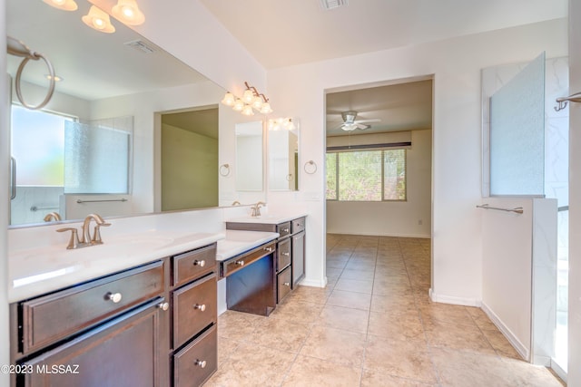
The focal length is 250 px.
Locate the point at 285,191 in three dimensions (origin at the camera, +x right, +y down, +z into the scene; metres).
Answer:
(-0.06, -0.02, 3.09)

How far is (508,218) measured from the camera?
1.95 metres

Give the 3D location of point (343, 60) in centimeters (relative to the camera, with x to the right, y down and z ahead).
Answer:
(60, -150, 285)

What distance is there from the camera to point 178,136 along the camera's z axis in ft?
6.17

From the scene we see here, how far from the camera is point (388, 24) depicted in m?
2.27

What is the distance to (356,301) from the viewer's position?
2.54m

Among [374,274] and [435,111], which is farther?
[374,274]

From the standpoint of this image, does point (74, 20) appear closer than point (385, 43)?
Yes

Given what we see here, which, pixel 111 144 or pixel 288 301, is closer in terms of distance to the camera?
pixel 111 144

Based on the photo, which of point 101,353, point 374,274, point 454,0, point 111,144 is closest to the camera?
point 101,353

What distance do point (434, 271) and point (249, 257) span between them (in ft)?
6.41

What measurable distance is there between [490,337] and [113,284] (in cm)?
249

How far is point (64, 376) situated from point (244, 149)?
7.42ft

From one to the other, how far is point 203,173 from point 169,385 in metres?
1.45

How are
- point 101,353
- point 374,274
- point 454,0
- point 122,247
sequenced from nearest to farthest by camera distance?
1. point 101,353
2. point 122,247
3. point 454,0
4. point 374,274

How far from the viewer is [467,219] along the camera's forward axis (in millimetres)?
2475

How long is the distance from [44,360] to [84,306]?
15 cm

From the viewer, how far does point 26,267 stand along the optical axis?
812 millimetres

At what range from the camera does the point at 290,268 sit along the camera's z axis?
2574 millimetres

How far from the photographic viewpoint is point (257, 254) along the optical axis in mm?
1941

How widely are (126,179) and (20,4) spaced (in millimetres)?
839

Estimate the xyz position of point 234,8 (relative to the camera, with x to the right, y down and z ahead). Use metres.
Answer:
(-0.46, -1.53, 2.08)

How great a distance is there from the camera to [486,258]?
7.68 ft
